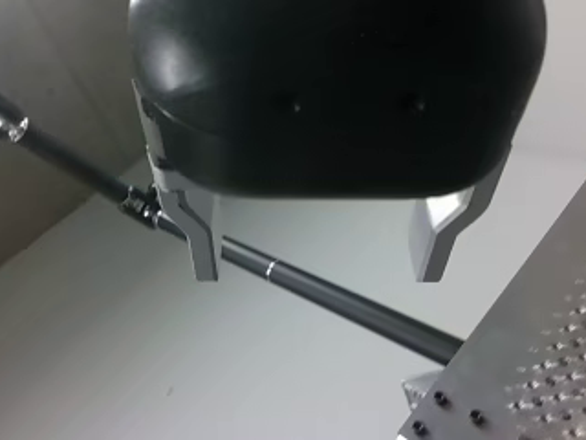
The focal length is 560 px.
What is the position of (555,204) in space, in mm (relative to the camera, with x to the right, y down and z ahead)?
(694, -41, 1506)

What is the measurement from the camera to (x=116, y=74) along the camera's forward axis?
229.4cm

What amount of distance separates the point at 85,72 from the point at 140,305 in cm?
103.0

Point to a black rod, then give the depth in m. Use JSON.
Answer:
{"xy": [339, 307], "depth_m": 0.586}

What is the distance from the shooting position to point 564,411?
0.403m

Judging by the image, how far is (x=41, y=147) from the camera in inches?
27.61

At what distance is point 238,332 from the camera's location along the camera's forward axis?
1.512 metres

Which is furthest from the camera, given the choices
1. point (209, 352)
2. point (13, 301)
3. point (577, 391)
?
point (13, 301)

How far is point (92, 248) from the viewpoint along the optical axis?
82.00 inches

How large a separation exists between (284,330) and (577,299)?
3.482 feet

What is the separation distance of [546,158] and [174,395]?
1.241 metres

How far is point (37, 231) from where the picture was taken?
2.251 metres

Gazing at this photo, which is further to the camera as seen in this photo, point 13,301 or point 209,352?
point 13,301

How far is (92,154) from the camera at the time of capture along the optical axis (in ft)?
7.644

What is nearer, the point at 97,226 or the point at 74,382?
the point at 74,382

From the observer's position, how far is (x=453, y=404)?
43.2 centimetres

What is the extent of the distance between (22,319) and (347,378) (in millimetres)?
1197

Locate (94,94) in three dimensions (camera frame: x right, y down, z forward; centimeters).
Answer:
(-80.7, -50.9, 225.3)
